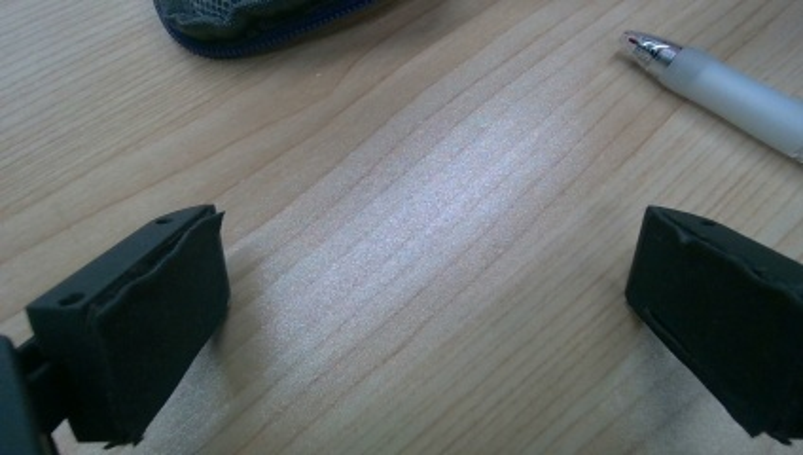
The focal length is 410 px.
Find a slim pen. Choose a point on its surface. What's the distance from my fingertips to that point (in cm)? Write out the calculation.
Where the fingertips would meet: pixel (438, 235), depth ≈ 11.2 cm
Slim pen: pixel (749, 103), depth ≈ 10.9 cm
Ahead = object depth − fingertip depth = 10.9 − 11.2 = -0.3 cm
Right of the fingertips ≈ 8.3 cm
Down from the fingertips ≈ -3.5 cm
Straight-line distance = √(ahead² + right² + down²) = √((-0.3)² + 8.3² + (-3.5)²) = 9.0 cm
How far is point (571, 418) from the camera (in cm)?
8.7
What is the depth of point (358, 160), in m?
0.110
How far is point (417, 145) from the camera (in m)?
0.113
